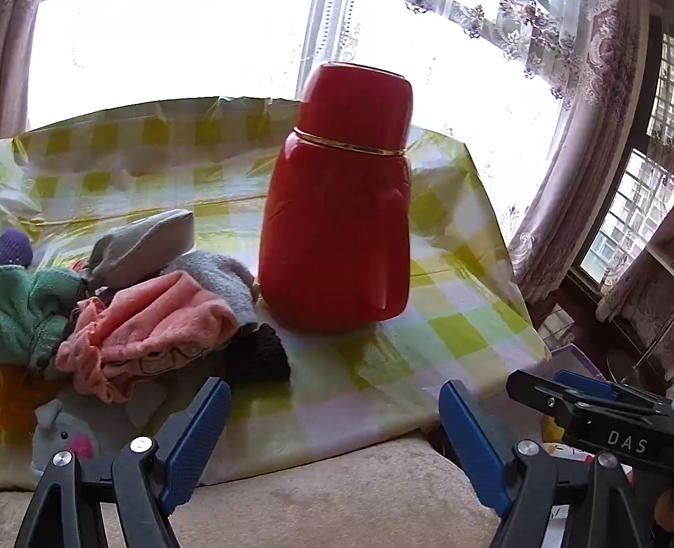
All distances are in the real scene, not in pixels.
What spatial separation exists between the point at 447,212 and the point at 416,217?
0.056 meters

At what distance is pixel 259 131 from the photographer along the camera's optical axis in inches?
22.76

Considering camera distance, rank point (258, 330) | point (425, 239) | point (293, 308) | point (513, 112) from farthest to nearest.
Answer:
1. point (513, 112)
2. point (425, 239)
3. point (293, 308)
4. point (258, 330)

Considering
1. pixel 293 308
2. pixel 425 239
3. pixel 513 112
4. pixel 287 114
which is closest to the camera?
pixel 293 308

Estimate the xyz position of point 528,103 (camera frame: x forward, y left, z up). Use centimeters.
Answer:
(86.4, -70.6, 64.8)

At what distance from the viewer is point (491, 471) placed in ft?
0.207

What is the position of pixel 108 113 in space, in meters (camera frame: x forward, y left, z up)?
(0.431, 0.449, 0.332)

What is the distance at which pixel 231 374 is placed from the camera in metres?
0.215

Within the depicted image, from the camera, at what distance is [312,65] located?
0.646 m

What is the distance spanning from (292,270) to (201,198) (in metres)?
0.324

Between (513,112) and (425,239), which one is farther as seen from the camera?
(513,112)

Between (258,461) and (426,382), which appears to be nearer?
(258,461)

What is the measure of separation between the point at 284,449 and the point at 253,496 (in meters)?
0.050

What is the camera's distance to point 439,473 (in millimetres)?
171

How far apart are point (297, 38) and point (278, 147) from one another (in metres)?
0.330

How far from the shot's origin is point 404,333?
308mm

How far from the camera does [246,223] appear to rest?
1.431 feet

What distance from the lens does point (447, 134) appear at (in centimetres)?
86.0

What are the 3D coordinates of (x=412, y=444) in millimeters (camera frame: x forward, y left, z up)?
(211, -59, -132)

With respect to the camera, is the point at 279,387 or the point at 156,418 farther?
the point at 279,387

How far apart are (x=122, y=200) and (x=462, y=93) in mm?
921

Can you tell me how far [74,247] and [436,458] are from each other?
50.1cm

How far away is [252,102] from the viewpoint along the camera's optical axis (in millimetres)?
559
